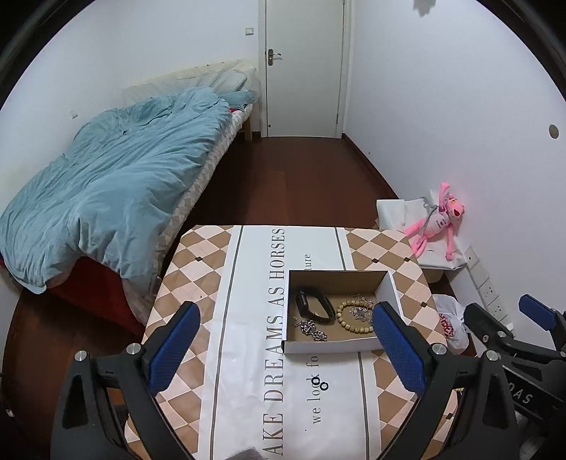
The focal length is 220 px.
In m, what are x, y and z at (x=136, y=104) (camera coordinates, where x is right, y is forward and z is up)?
(-1.329, 1.310, 1.221)

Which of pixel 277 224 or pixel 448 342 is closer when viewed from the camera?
pixel 448 342

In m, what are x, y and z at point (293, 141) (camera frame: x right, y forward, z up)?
(0.100, 2.194, 1.082)

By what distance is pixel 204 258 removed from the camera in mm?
448

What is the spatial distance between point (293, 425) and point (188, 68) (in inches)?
103.67

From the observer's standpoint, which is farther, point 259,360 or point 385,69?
point 385,69

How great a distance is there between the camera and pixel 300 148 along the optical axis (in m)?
2.047

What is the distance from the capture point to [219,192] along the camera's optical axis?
1.444 metres

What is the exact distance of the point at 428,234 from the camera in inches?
32.22

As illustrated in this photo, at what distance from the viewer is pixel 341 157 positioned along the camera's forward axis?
75.91 inches

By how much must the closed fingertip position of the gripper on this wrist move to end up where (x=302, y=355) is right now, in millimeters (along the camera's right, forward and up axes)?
(29, 179, -146)

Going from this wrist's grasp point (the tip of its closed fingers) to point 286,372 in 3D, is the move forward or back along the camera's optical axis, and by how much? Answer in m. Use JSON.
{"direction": "forward", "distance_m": 0.159}

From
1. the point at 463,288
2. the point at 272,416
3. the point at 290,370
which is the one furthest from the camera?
the point at 463,288

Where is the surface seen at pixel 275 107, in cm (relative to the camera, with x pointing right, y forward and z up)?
(-9.5, 202.9, 143.3)

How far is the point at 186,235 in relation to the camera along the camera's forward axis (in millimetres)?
500

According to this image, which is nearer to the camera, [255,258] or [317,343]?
[317,343]

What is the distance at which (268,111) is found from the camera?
2.058 m

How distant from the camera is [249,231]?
1.676 feet

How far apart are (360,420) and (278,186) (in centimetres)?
144.9

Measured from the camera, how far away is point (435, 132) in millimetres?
799

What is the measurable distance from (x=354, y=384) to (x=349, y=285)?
0.174 meters

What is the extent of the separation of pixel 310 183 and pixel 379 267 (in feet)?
3.957

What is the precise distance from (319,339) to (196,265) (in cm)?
28.7

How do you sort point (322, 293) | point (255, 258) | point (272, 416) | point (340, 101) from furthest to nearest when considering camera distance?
point (340, 101)
point (255, 258)
point (322, 293)
point (272, 416)

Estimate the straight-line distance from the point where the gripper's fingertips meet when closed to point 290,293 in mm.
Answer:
260

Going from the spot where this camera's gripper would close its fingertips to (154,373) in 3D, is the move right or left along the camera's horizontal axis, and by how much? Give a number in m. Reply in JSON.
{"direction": "left", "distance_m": 0.047}

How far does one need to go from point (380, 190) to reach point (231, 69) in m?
1.799
